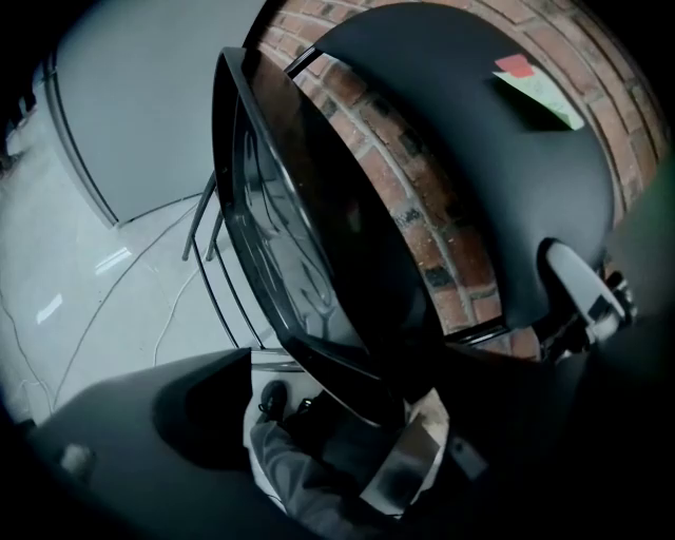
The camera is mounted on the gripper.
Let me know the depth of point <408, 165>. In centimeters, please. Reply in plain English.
In camera coordinates, point <408, 165> has a depth of 18.8 cm.
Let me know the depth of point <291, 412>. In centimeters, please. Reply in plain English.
In camera coordinates, point <291, 412> has a depth of 55.5 cm.
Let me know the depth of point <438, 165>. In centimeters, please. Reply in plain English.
In camera coordinates, point <438, 165> has a depth of 16.8 cm.
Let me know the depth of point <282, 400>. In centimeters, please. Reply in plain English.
In camera coordinates, point <282, 400> has a depth of 53.3 cm.
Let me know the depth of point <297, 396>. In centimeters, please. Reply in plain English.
In camera coordinates, point <297, 396> has a depth of 58.0 cm.
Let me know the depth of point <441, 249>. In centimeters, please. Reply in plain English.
In camera coordinates, point <441, 249> has a depth of 21.5 cm.
